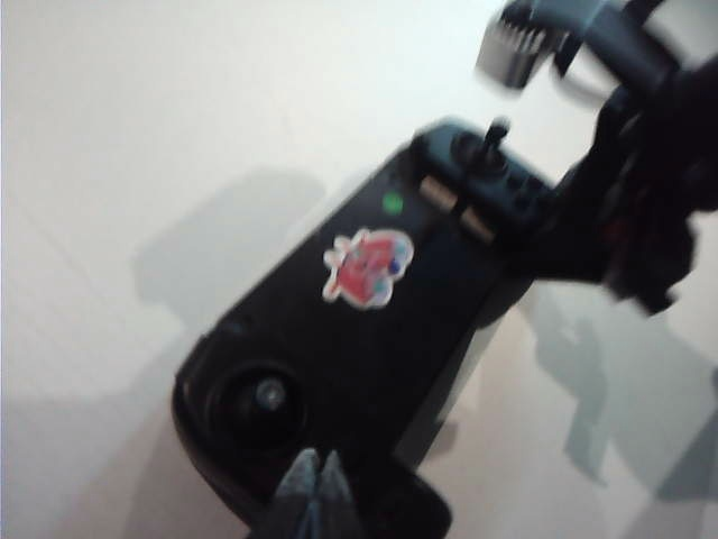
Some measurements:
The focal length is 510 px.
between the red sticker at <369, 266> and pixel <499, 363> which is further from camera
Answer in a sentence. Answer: In this photo, of the red sticker at <369, 266> and pixel <499, 363>, the more distant one is pixel <499, 363>.
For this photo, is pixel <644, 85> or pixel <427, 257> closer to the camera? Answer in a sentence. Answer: Pixel <644, 85> and pixel <427, 257> differ in depth, and the closer of them is pixel <644, 85>.
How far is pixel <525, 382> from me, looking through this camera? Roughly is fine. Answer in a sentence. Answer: Pixel <525, 382> has a depth from the camera of 26 centimeters.
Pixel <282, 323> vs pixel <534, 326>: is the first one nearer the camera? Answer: yep
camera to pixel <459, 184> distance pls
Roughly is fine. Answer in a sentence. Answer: The estimated depth of pixel <459, 184> from the camera is 25 centimeters.
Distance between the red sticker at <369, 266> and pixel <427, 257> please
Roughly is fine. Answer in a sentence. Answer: A string stretched from the red sticker at <369, 266> to pixel <427, 257> would measure 3 centimeters.
